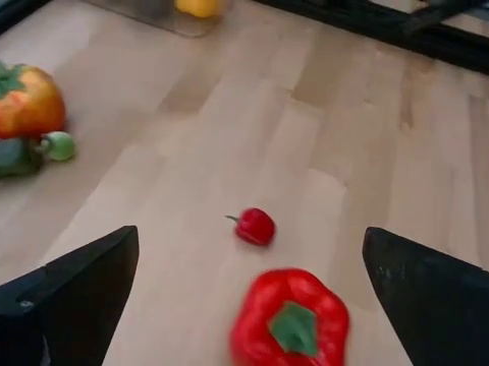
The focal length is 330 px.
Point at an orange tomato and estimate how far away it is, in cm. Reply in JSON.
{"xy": [16, 105], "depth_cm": 29.7}
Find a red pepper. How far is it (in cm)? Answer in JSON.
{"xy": [290, 328], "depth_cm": 19.4}
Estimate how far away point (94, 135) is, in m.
0.356
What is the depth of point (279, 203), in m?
0.333
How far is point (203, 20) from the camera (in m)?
0.489
